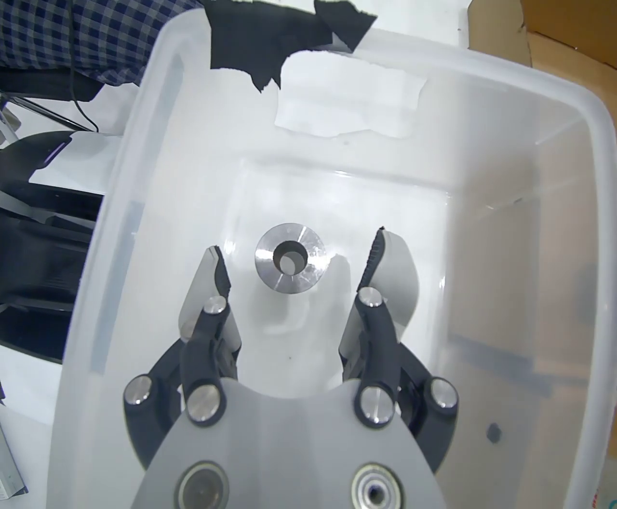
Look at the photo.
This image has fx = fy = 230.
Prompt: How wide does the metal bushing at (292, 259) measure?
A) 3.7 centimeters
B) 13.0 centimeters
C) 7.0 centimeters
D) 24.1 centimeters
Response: A

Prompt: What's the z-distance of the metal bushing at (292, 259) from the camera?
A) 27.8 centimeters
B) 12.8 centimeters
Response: B

